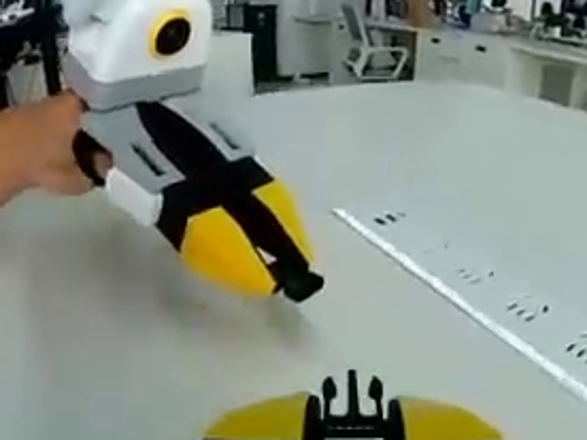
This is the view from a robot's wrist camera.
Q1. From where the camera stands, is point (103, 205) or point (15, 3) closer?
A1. Point (103, 205)

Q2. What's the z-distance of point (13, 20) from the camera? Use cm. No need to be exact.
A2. Roughly 61 cm

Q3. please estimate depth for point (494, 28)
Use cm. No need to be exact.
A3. Roughly 317 cm

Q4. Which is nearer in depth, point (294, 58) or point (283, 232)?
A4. Point (283, 232)

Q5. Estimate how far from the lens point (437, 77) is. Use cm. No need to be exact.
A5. Roughly 270 cm

